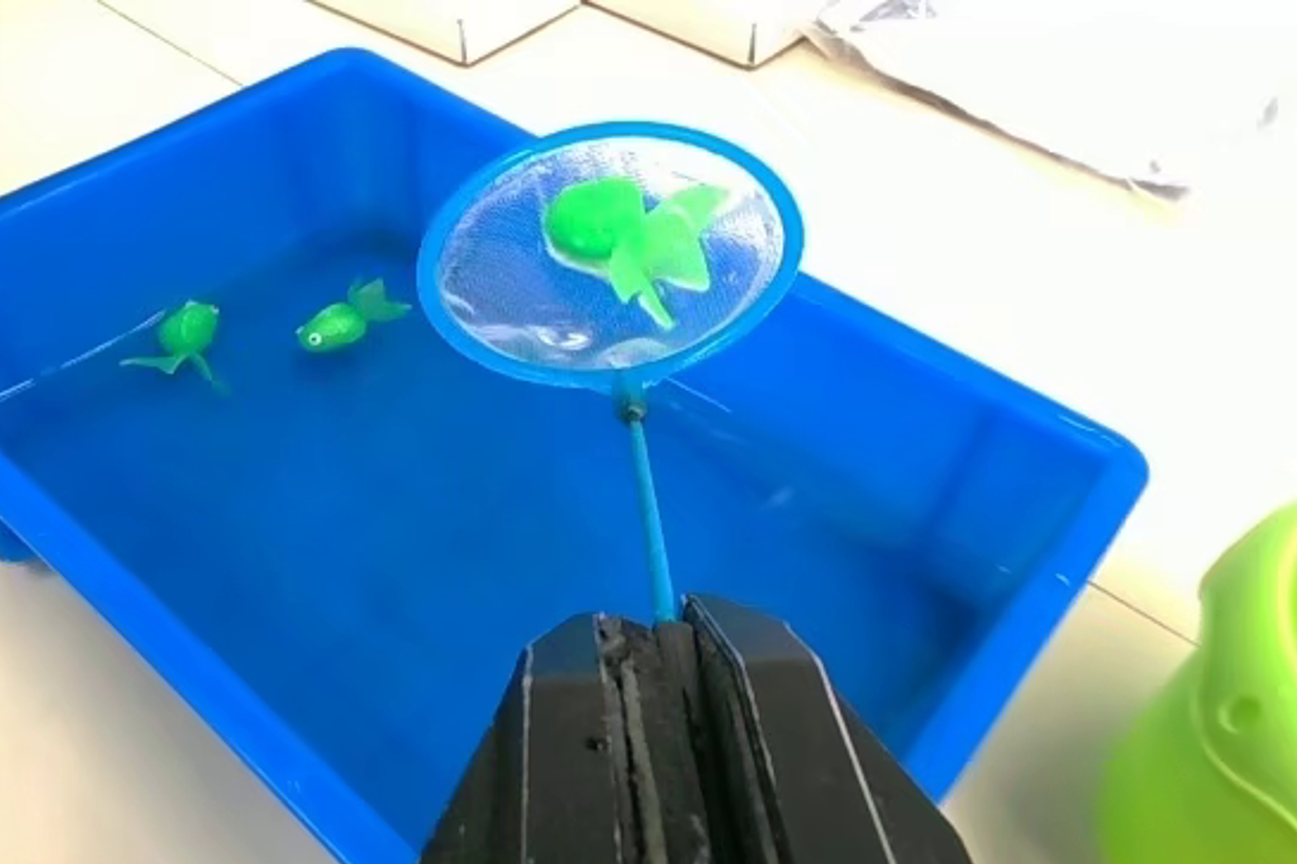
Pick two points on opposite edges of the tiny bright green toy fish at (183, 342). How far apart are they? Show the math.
True size ≈ 2.4 cm
Edges: (176, 370), (195, 303)
Size in pixels = √((195 - 176)² + (370 - 303)²) = 70 px
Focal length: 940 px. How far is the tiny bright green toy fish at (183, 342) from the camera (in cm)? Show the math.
Depth = focal length · true size / size in pixels = 940 · 2.4 / 70 = 32.2 cm
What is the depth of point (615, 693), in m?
0.07
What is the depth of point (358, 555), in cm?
27.2
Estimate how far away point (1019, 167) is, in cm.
43.5
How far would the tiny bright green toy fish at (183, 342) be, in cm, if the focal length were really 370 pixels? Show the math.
Depth = focal length · true size / size in pixels = 370 · 2.4 / 70 = 12.7 cm
